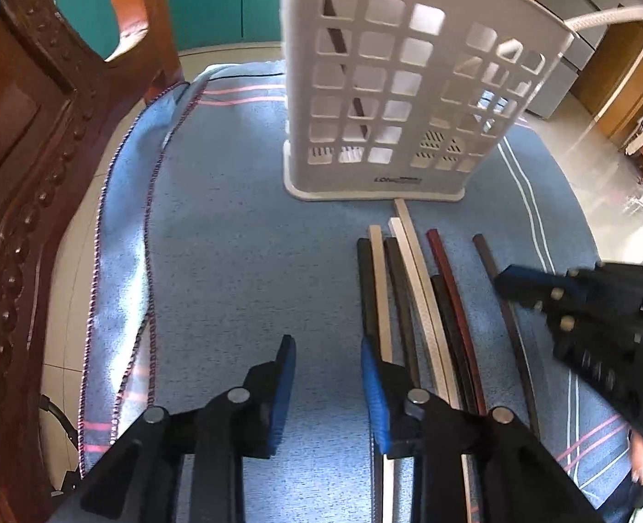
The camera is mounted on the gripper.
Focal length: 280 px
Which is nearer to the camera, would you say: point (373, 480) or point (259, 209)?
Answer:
Point (373, 480)
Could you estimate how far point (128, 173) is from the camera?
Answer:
0.164m
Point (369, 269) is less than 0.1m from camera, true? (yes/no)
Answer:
No
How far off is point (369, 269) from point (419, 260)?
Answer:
0.034m
